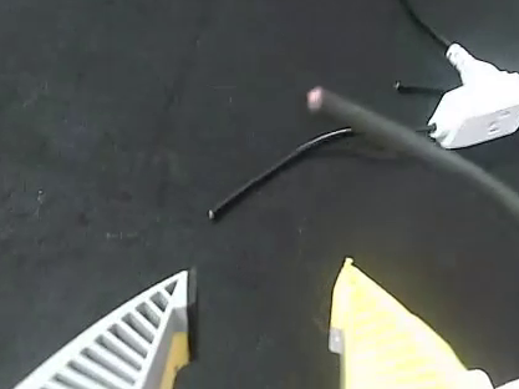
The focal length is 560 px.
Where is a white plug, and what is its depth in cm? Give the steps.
Location: (483, 110)
Edges: (459, 147), (496, 68)
Size in pixels = √((496 − 459)² + (147 − 68)²) = 87 px
Actual size ≈ 4.7 cm
Depth = focal length × actual size ÷ size in pixels = 560 × 4.7 ÷ 87 = 30.3 cm
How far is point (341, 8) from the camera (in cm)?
33.7
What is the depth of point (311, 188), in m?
0.273
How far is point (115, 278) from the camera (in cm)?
24.1
